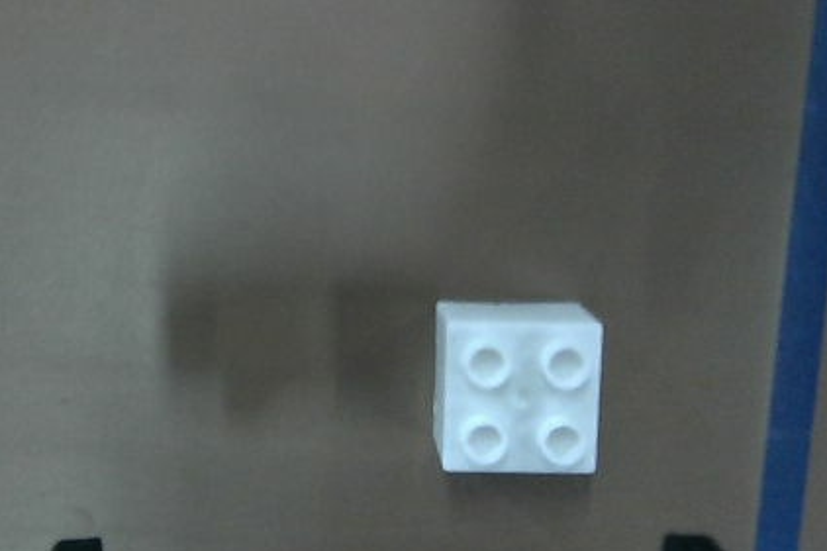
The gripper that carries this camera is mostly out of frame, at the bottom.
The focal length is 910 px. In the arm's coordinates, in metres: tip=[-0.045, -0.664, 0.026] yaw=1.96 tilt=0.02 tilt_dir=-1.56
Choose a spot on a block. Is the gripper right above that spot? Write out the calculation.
Block: at (518, 363)
Going straight down, the gripper lands at: (379, 485)
Gap right in the image ~ 0.027 m
Gap up in the image ~ 0.028 m
Image right, in the arm's axes = (cos(yaw), sin(yaw)) = (cos(1.96), sin(1.96)) = (-0.379, 0.925)
Image up, in the arm's axes = (-sin(yaw), cos(yaw)) = (-0.925, -0.379)
Move = gap right * image right + gap up * image up = 0.027 * (-0.379, 0.925) + 0.028 * (-0.925, -0.379) = (-0.036, 0.014) m
Target = tip + move = (-0.045, -0.664) + (-0.036, 0.014) = (-0.081, -0.650) m
Distance to move = sqrt((-0.036)**2 + 0.014**2) = 0.039 m
Lined up (within 0.02 m)? 0.039 >= 0.02, so no
